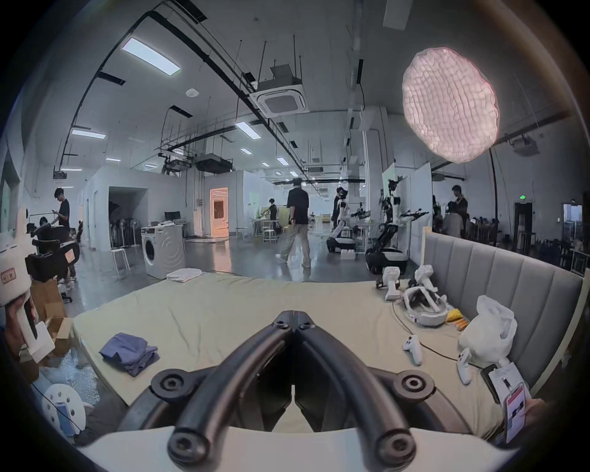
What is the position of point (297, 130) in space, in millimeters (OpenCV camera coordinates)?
(107, -4735, 6907)

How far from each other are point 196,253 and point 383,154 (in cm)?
686.5

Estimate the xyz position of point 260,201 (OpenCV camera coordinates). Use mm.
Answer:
(-1543, -1572, 7616)

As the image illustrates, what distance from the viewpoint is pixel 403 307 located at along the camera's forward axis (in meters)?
0.743

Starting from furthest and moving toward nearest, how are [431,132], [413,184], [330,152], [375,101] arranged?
[330,152]
[375,101]
[413,184]
[431,132]

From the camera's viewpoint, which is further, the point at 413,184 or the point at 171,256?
the point at 413,184

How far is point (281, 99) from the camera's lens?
269.3 cm

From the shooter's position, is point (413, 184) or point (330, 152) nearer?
point (413, 184)

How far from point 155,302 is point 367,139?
6.908m

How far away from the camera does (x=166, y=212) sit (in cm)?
583.8

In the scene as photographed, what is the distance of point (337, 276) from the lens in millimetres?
2651

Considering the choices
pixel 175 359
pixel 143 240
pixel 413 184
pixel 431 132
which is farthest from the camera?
pixel 413 184

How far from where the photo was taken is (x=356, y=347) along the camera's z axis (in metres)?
0.526

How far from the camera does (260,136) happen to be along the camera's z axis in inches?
184.37

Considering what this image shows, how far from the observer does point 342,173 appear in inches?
284.08

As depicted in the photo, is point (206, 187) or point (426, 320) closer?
point (426, 320)

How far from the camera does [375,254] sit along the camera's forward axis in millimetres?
2546

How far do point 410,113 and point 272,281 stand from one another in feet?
5.625

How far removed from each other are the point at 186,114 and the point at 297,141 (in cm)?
507.5

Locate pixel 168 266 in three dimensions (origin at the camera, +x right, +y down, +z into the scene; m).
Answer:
(-2.038, 0.487, 2.299)

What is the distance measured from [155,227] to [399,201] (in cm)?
366.9

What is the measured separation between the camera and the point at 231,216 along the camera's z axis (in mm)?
7165

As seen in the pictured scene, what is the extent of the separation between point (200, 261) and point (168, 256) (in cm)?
126.3
